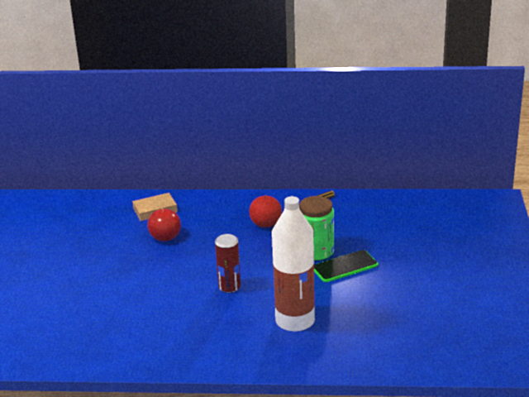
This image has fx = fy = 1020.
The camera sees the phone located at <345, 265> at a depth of 244 centimeters.
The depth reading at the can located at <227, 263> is 233 centimeters.
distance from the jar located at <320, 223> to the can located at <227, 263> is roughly 25 centimeters
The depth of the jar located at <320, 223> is 242 centimeters.
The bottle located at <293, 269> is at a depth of 217 centimeters.
